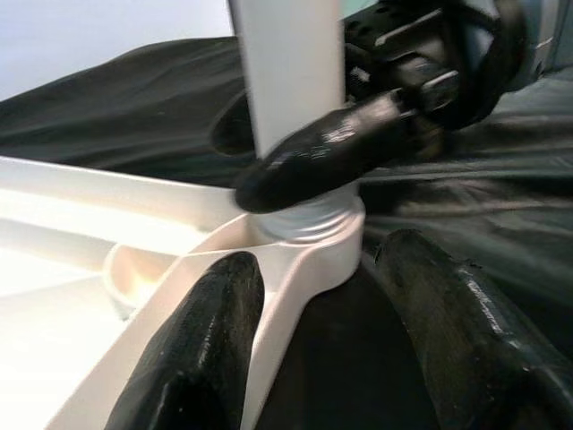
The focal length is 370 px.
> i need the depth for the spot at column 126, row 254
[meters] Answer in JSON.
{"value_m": 0.160}
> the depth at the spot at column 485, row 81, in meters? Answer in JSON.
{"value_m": 0.135}
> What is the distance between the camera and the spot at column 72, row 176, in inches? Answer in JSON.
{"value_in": 8.8}
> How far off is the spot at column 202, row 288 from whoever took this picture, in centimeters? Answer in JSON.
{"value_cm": 7.5}
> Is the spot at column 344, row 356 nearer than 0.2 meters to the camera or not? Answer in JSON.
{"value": true}
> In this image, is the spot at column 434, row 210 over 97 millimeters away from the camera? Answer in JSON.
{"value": true}
